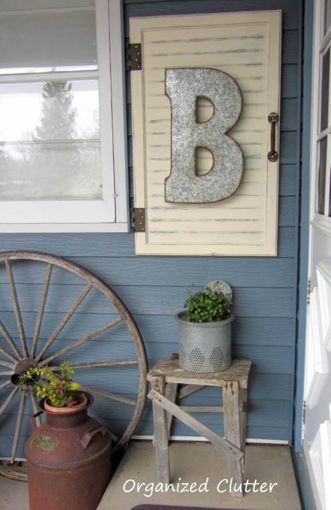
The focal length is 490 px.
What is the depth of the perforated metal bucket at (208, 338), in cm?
191.6
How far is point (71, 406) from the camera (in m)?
1.940
